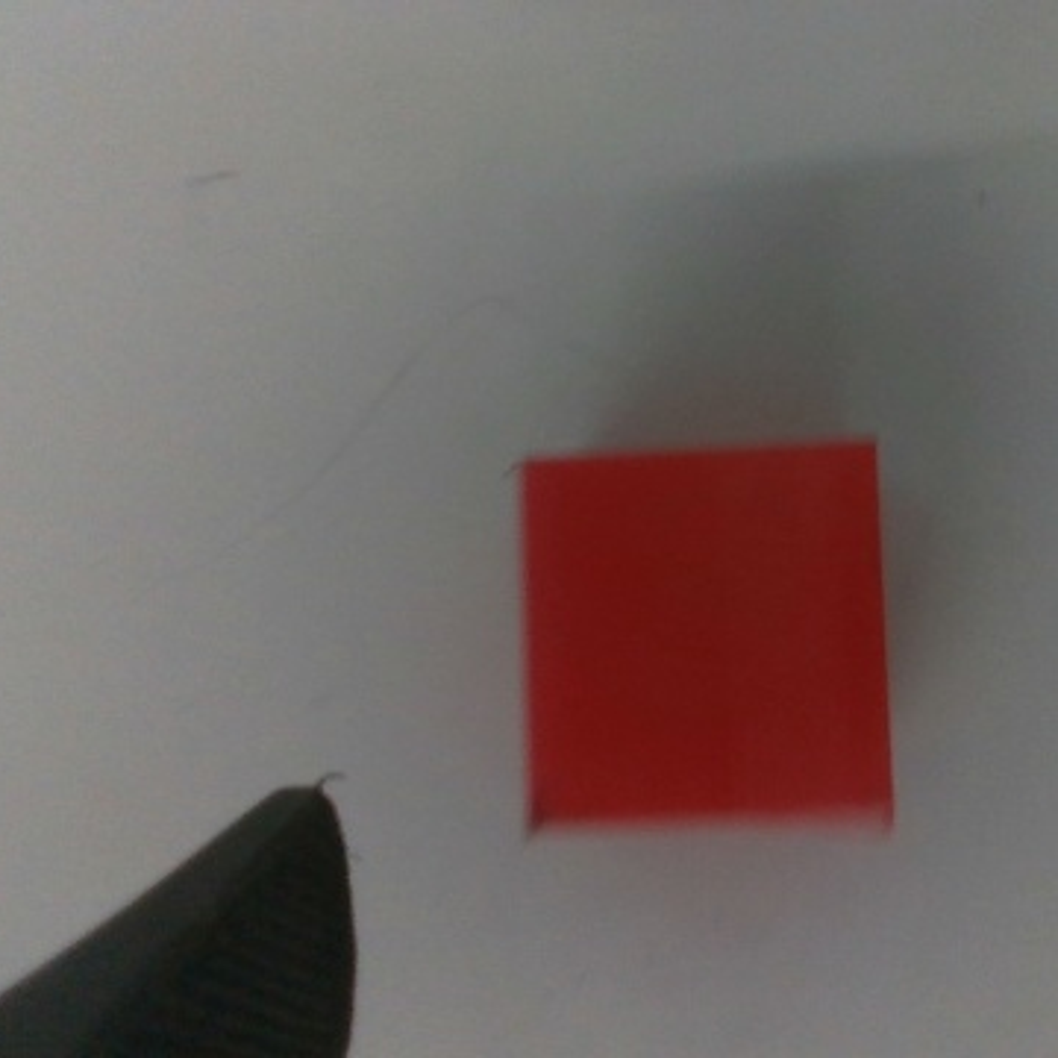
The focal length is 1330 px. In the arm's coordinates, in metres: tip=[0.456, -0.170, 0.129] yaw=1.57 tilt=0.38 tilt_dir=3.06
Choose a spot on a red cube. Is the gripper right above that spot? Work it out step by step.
Red cube: at (700, 553)
Spot straight below the gripper: (730, 767)
Offset right in the picture ≈ -0.003 m
Offset up in the picture ≈ 0.029 m
Picture right, in the arm's axes = (cos(yaw), sin(yaw)) = (cos(1.57), sin(1.57)) = (0.001, 1.000)
Picture up, in the arm's axes = (-sin(yaw), cos(yaw)) = (-1.000, 0.001)
Move = offset right * picture right + offset up * picture up = -0.003 * (0.001, 1.000) + 0.029 * (-1.000, 0.001) = (-0.029, -0.003) m
Goal = tip + move = (0.456, -0.170) + (-0.029, -0.003) = (0.427, -0.173) m
Length of the move = sqrt((-0.029)^2 + (-0.003)^2) = 0.029 m
Lined up (within 0.02 m)? 0.029 >= 0.02, so no
